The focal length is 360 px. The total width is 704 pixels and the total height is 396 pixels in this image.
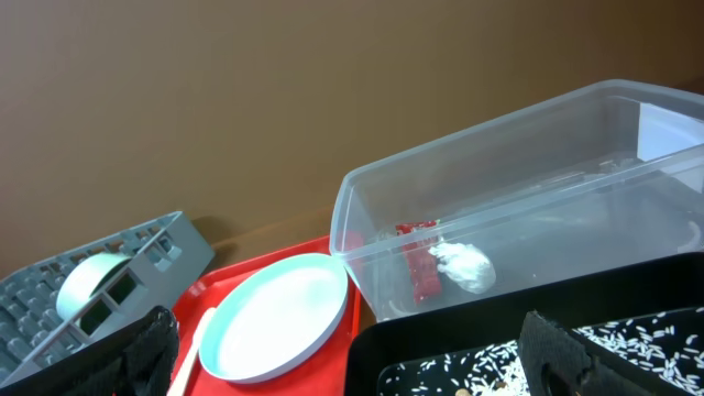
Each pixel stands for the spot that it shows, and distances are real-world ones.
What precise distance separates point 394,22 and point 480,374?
0.461m

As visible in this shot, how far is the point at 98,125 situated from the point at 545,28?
0.742 meters

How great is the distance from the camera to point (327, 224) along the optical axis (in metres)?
0.584

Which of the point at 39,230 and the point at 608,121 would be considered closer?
the point at 608,121

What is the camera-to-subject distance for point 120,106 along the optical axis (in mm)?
605

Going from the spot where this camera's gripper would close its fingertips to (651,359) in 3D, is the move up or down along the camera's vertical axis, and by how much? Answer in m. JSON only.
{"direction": "down", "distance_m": 0.070}

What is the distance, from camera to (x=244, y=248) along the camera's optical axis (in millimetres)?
638

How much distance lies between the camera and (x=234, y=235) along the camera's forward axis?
70.3 centimetres

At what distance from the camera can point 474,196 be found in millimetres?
446

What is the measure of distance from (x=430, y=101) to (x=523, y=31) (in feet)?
0.522

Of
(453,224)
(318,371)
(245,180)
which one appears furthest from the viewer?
(245,180)

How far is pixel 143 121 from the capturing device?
61.4 centimetres

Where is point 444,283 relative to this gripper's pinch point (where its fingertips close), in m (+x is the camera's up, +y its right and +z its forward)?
(-0.037, 0.080, 0.201)

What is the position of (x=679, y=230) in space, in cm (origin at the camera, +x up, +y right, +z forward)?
(-2.5, 24.5, 26.2)

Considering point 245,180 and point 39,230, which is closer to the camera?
point 245,180

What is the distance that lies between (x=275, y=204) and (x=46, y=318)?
1.549ft

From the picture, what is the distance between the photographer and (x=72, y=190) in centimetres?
69.0

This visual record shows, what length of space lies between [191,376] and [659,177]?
1.502ft

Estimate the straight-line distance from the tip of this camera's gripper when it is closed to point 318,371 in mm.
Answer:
264

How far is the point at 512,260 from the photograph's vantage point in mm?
279

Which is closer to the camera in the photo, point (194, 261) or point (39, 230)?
point (194, 261)

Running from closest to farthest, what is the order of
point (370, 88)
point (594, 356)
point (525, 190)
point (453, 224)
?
1. point (594, 356)
2. point (453, 224)
3. point (525, 190)
4. point (370, 88)

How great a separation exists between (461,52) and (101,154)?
647 mm

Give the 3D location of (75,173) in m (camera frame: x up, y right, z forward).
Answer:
(0.045, -0.519, 0.672)

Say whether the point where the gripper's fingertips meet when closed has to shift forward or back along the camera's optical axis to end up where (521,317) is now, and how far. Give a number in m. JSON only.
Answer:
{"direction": "forward", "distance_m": 0.176}

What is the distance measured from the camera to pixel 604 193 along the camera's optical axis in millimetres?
247

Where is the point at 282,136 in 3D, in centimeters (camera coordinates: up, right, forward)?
(10.1, -11.3, 60.6)
